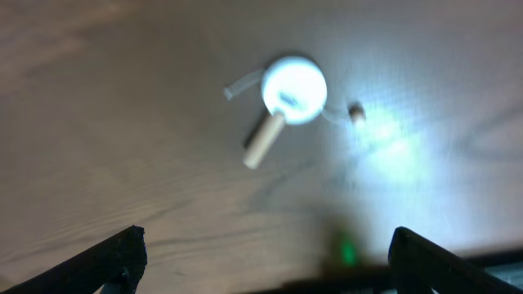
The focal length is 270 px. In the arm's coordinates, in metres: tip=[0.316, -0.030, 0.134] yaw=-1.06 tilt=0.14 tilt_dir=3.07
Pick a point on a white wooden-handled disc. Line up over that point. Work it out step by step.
White wooden-handled disc: at (292, 82)
Where the gripper would land: (276, 97)
Offset right in the image ≈ 0.013 m
Offset up in the image ≈ 0.012 m
Image right, in the arm's axes = (cos(yaw), sin(yaw)) = (cos(-1.06), sin(-1.06)) = (0.489, -0.872)
Image up, in the arm's axes = (-sin(yaw), cos(yaw)) = (0.872, 0.489)
Move = offset right × image right + offset up × image up = 0.013 × (0.489, -0.872) + 0.012 × (0.872, 0.489) = (0.017, -0.005) m
New position = tip + move = (0.316, -0.030) + (0.017, -0.005) = (0.333, -0.035) m
Distance to move = √(0.017² + (-0.005)²) = 0.018 m
Already lined up (within 0.02 m)? 0.018 < 0.02, so yes
